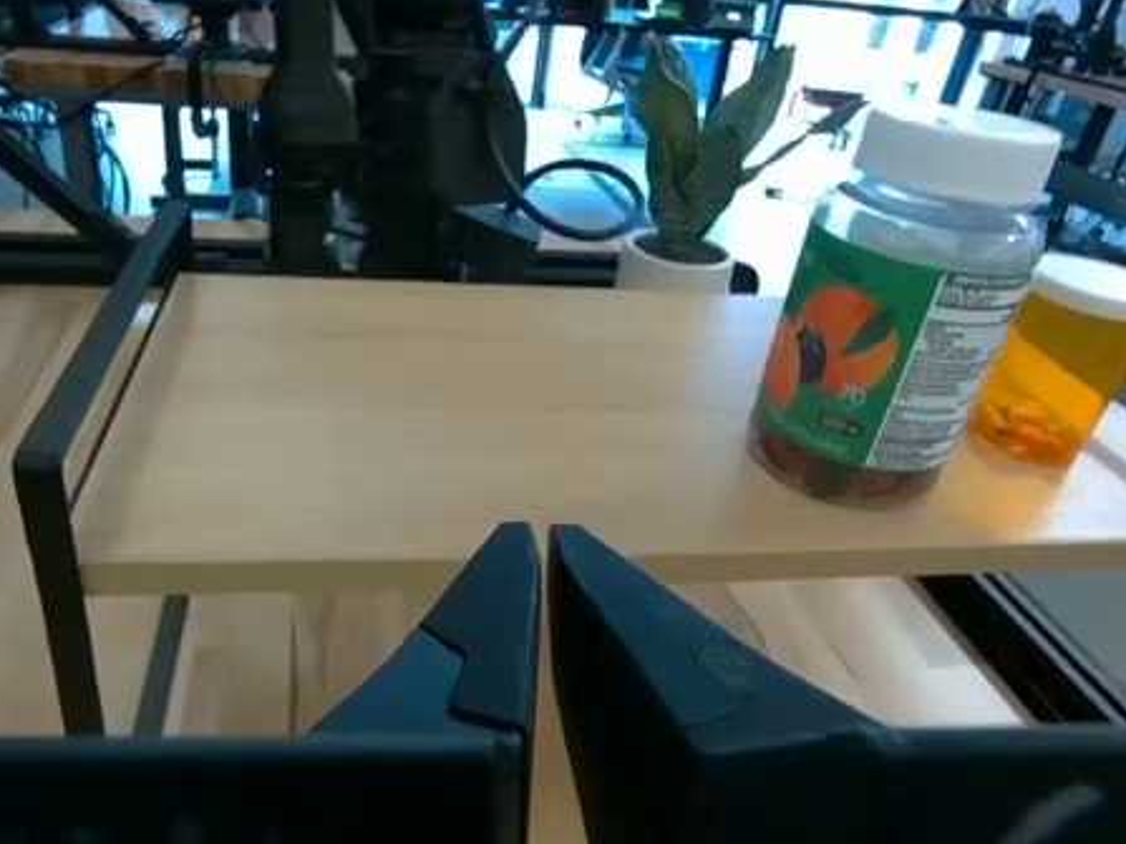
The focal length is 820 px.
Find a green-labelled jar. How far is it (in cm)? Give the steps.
Pixel: (895, 338)
Opposite edges: (796, 266), (1006, 336)
Size in pixels = sqrt((1006 - 796)^2 + (336 - 266)^2) = 221 px
True size ≈ 6.0 cm
Depth = focal length * true size / size in pixels = 820 * 6.0 / 221 = 22.3 cm
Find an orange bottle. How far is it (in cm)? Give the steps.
Pixel: (1069, 364)
Opposite edges: (1028, 459), (1116, 266)
Size in pixels = sqrt((1116 - 1028)^2 + (459 - 266)^2) = 212 px
True size ≈ 7.3 cm
Depth = focal length * true size / size in pixels = 820 * 7.3 / 212 = 28.2 cm
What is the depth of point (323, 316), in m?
0.353
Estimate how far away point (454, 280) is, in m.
0.509
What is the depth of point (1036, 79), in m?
2.992
